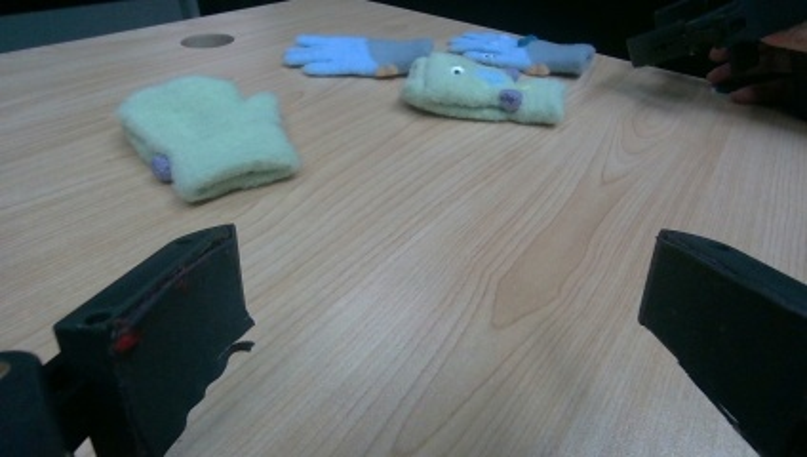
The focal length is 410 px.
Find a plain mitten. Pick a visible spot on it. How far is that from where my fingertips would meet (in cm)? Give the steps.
Where the fingertips would meet: pixel (438, 256), depth ≈ 11.4 cm
Plain mitten: pixel (204, 138), depth ≈ 22.1 cm
Ahead = object depth - fingertip depth = 22.1 - 11.4 = 10.7 cm
Right of the fingertips ≈ -11.7 cm
Down from the fingertips ≈ -5.6 cm
Distance = √(ahead² + right² + down²) = √(10.7² + (-11.7)² + (-5.6)²) = 16.8 cm
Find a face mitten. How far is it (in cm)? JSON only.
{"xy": [480, 88], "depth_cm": 28.3}
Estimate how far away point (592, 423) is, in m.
0.128
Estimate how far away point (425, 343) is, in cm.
14.8
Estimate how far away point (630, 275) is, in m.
0.179
